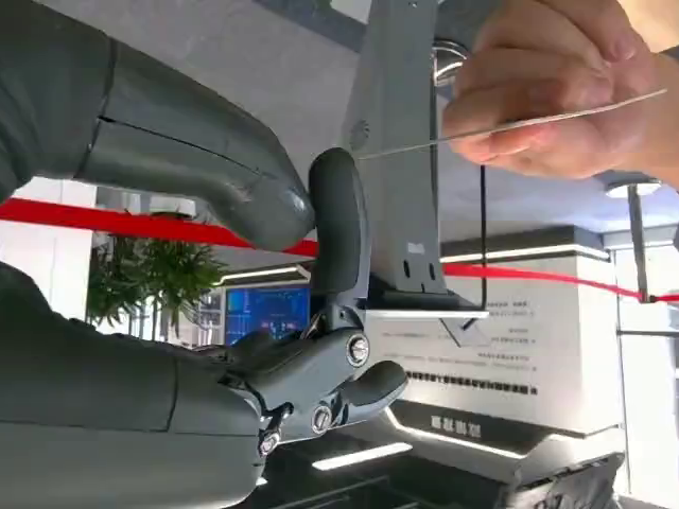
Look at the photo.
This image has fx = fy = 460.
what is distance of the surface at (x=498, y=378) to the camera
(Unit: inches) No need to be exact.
The camera is 203 in from the surface at (x=498, y=378).
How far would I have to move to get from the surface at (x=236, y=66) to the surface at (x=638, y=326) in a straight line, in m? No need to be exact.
Approximately 5.34 m.
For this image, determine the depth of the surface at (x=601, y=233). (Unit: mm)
Around 5188 mm.
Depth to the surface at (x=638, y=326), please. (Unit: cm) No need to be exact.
Depth: 532 cm.
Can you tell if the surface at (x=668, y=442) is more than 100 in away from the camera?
Yes
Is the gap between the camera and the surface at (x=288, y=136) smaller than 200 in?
Yes
